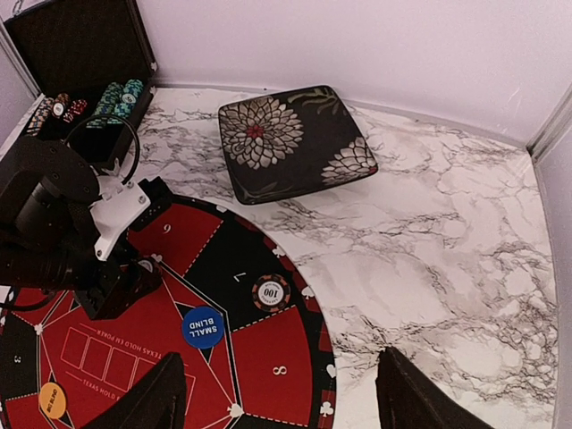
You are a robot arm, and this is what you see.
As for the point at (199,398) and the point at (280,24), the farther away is the point at (280,24).
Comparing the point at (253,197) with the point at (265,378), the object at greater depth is the point at (253,197).
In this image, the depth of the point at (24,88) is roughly 0.589m.
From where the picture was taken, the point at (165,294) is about 0.340m away.
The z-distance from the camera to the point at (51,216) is 0.165m.
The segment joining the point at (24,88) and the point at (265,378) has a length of 0.893m.
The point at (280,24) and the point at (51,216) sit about 0.411m from each other.
